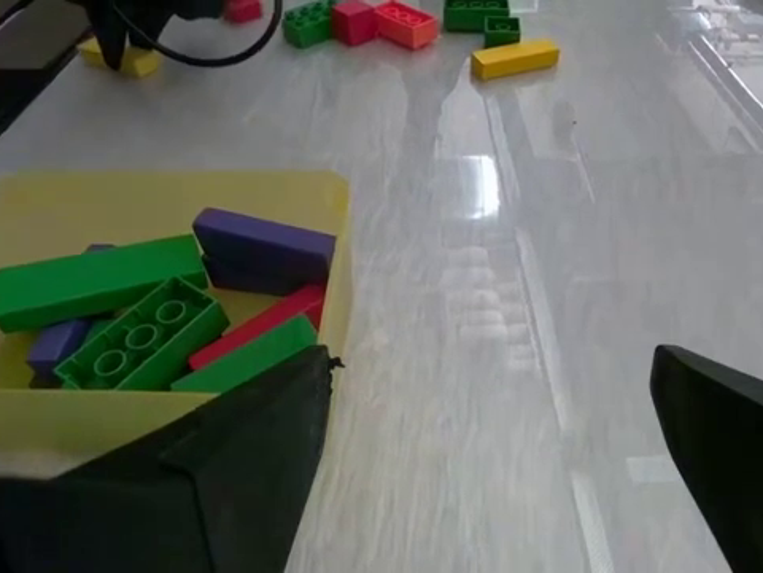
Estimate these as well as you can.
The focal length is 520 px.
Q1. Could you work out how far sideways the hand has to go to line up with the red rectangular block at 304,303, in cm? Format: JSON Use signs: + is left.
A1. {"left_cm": 7.6}

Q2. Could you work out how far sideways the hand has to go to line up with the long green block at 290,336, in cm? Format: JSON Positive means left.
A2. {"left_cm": 7.8}

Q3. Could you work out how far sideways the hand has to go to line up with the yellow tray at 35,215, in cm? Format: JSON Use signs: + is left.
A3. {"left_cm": 22.5}

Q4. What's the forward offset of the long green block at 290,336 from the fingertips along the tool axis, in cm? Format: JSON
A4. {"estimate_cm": 12.2}

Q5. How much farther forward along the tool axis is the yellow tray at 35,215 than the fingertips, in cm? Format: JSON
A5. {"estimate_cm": 17.7}

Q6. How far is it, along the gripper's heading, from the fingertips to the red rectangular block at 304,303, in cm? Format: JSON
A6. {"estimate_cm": 14.6}

